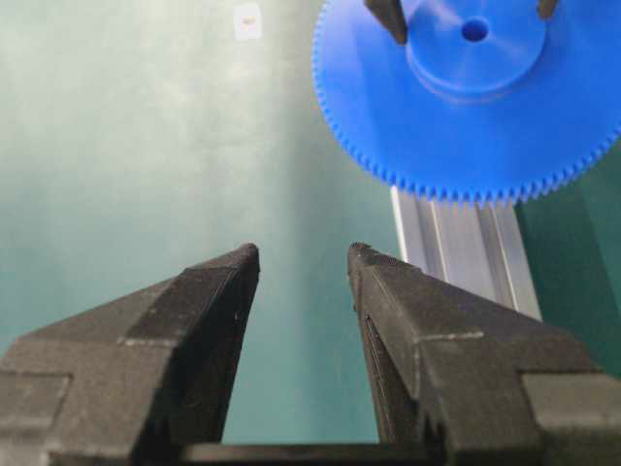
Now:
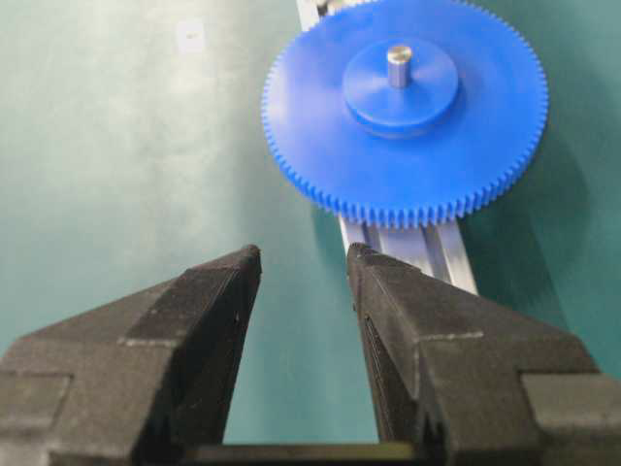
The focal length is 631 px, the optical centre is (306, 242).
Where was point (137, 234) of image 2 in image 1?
[189, 227]
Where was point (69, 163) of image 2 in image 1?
[123, 151]
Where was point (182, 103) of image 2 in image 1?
[238, 92]
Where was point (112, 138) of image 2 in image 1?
[166, 126]
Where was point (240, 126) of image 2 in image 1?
[296, 118]
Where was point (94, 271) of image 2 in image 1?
[146, 263]
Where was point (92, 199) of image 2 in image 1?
[145, 189]
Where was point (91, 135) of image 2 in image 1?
[145, 122]
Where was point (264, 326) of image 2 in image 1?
[316, 329]
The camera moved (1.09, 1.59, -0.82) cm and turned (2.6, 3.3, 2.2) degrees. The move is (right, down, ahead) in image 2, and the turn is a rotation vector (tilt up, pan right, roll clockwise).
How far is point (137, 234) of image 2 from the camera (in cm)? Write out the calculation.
Match in image 1: (189, 227)
Lens distortion: small
Without the rotation = (189, 227) rotated by (-2.6, -3.3, -2.2) degrees = (151, 261)
Disparity in y = 261 - 234 = 27 px
Pixels from centre = 261 - 242 = 19 px
Depth = (focal length * move down - pixels from centre * move ahead) / disparity = (631 * 1.59 - 19 * (-0.82)) / 27 = (1003.29 - (-15.58)) / 27 = 1018.87 / 27 = 37.7 cm
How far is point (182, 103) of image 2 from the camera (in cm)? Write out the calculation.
Match in image 1: (238, 92)
Lens distortion: small
Without the rotation = (238, 92) rotated by (-2.6, -3.3, -2.2) degrees = (197, 124)
Disparity in y = 124 - 103 = 21 px
Pixels from centre = 124 - 242 = -118 px
Depth = (focal length * move down - pixels from centre * move ahead) / disparity = (631 * 1.59 - (-118) * (-0.82)) / 21 = (1003.29 - 96.76) / 21 = 906.53 / 21 = 43.2 cm
